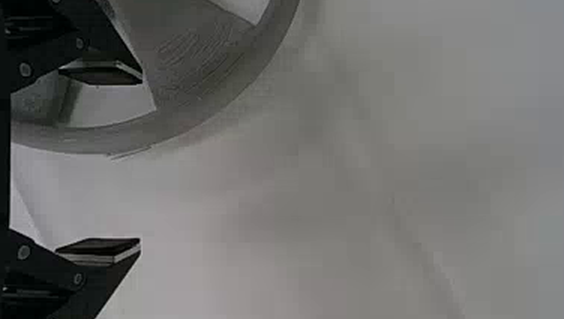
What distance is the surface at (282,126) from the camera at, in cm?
24.4 cm.
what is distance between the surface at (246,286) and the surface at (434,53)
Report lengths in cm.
22.4 cm.
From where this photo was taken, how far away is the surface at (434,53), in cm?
24.1 cm.
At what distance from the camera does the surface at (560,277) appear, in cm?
23.4 cm.
